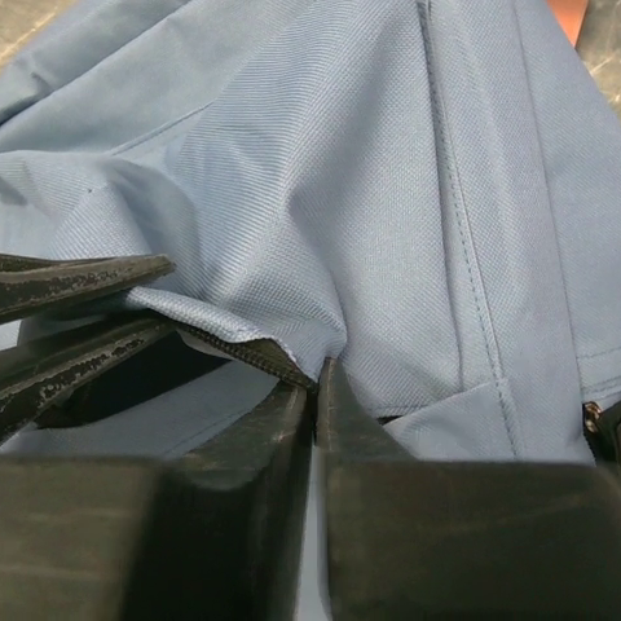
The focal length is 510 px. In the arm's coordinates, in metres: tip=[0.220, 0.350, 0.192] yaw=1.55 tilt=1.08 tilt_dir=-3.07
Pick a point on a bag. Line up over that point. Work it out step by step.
Bag: at (400, 190)
Spot straight below the gripper: (380, 392)
Offset right in the image ≈ 0.025 m
Offset up in the image ≈ 0.059 m
Image right, in the arm's axes = (cos(yaw), sin(yaw)) = (cos(1.55), sin(1.55)) = (0.021, 1.000)
Image up, in the arm's axes = (-sin(yaw), cos(yaw)) = (-1.000, 0.021)
Move = offset right × image right + offset up × image up = 0.025 × (0.021, 1.000) + 0.059 × (-1.000, 0.021) = (-0.058, 0.026) m
Target = tip + move = (0.220, 0.350) + (-0.058, 0.026) = (0.162, 0.376) m
Length of the move = √((-0.058)² + 0.026²) = 0.064 m
Lined up already (within 0.02 m)? 0.064 ≥ 0.02, so no
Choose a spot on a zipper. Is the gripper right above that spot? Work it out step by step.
Zipper: at (607, 426)
Spot straight below the gripper: (380, 392)
Offset right in the image ≈ 0.100 m
Offset up in the image ≈ -0.017 m
Image right, in the arm's axes = (cos(yaw), sin(yaw)) = (cos(1.55), sin(1.55)) = (0.021, 1.000)
Image up, in the arm's axes = (-sin(yaw), cos(yaw)) = (-1.000, 0.021)
Move = offset right × image right + offset up × image up = 0.100 × (0.021, 1.000) + (-0.017) × (-1.000, 0.021) = (0.019, 0.100) m
Target = tip + move = (0.220, 0.350) + (0.019, 0.100) = (0.239, 0.450) m
Length of the move = √(0.019² + 0.100²) = 0.102 m
Lined up (within 0.02 m)? 0.102 ≥ 0.02, so no
